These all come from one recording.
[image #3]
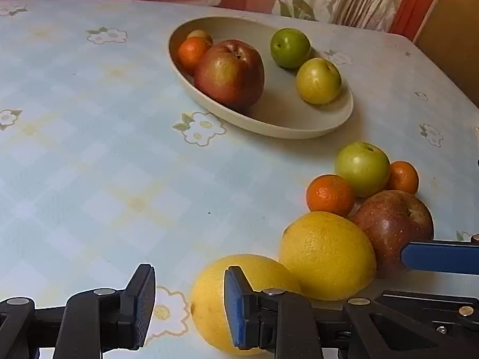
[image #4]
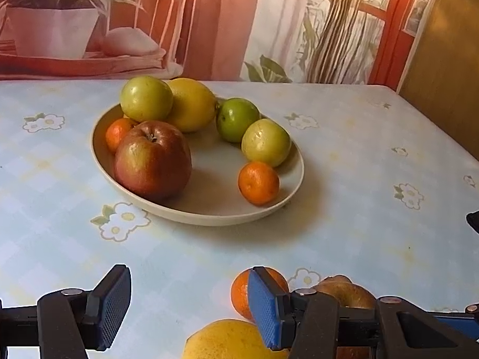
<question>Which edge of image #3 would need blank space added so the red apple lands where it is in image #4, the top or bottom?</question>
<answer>top</answer>
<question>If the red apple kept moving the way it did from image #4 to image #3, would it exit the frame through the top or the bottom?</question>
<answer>the top</answer>
